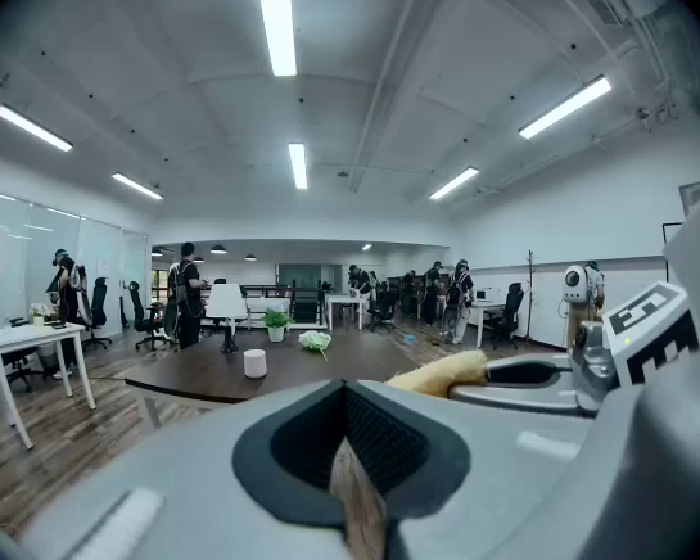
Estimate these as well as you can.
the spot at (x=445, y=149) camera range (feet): 9.2
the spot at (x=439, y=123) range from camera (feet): 7.5
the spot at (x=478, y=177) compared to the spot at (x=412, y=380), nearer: spot at (x=412, y=380)
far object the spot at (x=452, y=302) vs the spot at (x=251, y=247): spot at (x=251, y=247)
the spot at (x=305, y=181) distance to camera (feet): 9.7
